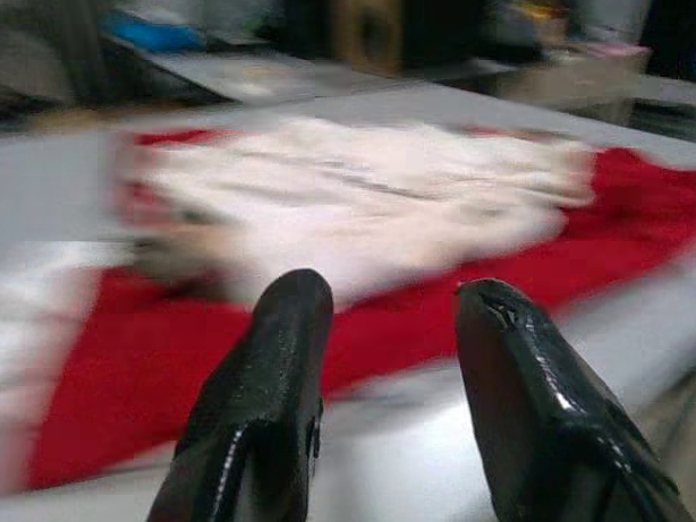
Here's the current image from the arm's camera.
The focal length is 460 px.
Operator: How far off is pixel (163, 193) from pixel (95, 349)?
A: 252 mm
B: 122 mm
C: 175 mm
D: 361 mm
Robot: C
Operator: What's the distance between pixel (430, 245) and pixel (61, 464)?
A: 142 mm
B: 91 mm
C: 342 mm
D: 220 mm
Robot: D
Operator: Distance between pixel (372, 198) and pixel (556, 336) please
A: 303 mm
B: 601 mm
C: 1192 mm
D: 153 mm
Robot: A
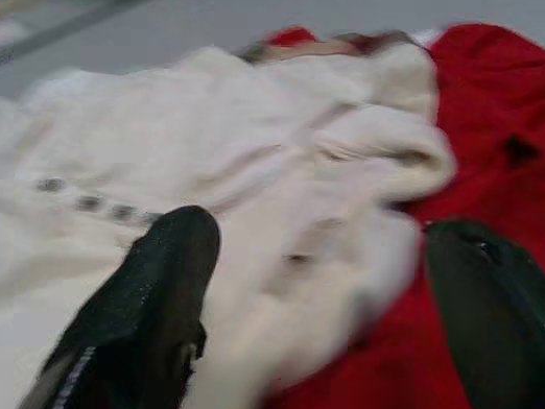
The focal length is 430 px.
Operator: How far off is pixel (459, 225) from pixel (479, 158)?
A: 125 mm
B: 64 mm
Robot: A
Operator: What's the distance between pixel (252, 171) and pixel (127, 178)?
A: 157 mm
B: 48 mm
C: 71 mm
D: 106 mm
Robot: C
Operator: Distance between pixel (482, 79) and pixel (18, 310) please
A: 263 mm
B: 700 mm
C: 1141 mm
D: 429 mm
Robot: A
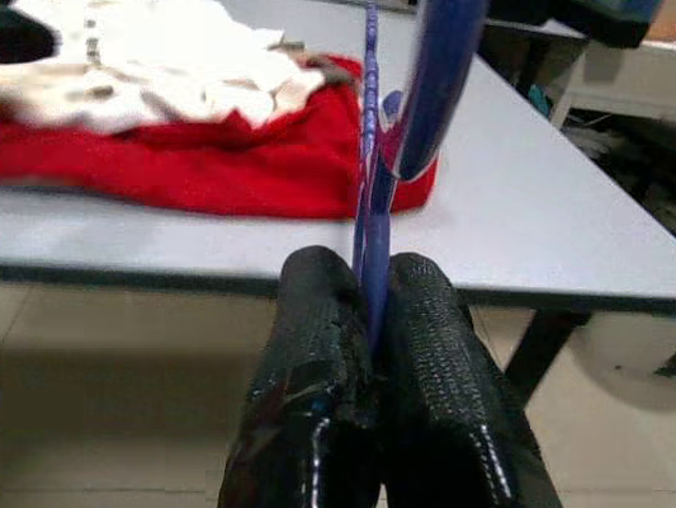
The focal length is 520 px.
Operator: How far off is pixel (549, 179) from pixel (544, 169) (mm)?
Robot: 18 mm
Operator: What's the distance between pixel (19, 156) and pixel (543, 202)?
A: 338 mm
B: 212 mm
C: 132 mm
D: 541 mm
Robot: A
Operator: Distance between pixel (71, 155) and pixel (393, 314) please
A: 263 mm
B: 153 mm
Robot: A
